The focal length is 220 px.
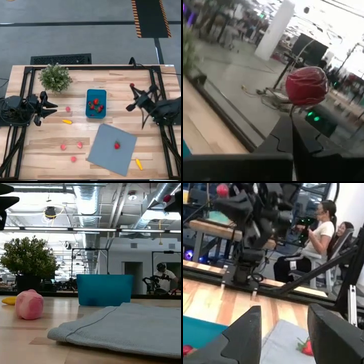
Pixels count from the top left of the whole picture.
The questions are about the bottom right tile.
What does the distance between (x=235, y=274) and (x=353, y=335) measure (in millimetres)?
689

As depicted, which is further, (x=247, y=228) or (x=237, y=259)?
(x=237, y=259)

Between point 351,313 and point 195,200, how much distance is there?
11.366ft

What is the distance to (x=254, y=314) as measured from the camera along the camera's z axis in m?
0.091

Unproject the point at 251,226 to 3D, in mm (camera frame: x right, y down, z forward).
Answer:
(-49, -103, 491)

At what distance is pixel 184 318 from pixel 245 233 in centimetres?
23.0

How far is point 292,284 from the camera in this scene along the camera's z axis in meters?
0.772

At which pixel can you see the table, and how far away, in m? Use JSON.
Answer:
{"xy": [226, 231], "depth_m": 1.954}

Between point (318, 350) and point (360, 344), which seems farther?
point (318, 350)

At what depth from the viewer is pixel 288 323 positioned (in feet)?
2.004

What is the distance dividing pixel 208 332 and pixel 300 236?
209.3 cm

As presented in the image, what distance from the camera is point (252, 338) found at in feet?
0.243

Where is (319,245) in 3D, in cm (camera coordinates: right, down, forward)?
(45.5, -28.1, 225.0)

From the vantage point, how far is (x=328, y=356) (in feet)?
0.264

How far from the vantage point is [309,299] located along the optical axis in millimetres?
807

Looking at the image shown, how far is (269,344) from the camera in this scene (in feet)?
1.620

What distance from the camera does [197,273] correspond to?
2.507 ft
